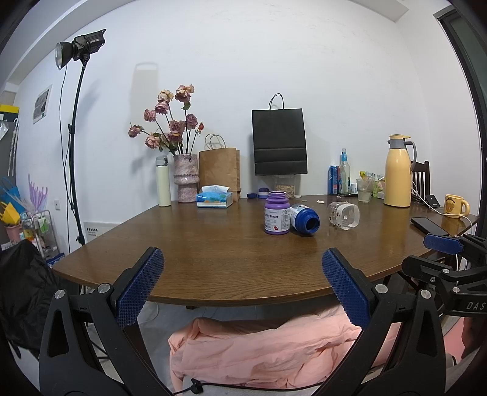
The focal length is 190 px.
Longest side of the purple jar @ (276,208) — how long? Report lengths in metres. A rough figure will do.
Somewhere around 0.11m.
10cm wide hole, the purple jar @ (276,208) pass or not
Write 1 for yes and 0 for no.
1
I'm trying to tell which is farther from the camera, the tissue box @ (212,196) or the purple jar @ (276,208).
The tissue box is farther.
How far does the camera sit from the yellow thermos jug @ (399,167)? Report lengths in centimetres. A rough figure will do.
Approximately 58cm.
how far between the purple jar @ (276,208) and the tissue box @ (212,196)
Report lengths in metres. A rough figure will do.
0.40m or so.
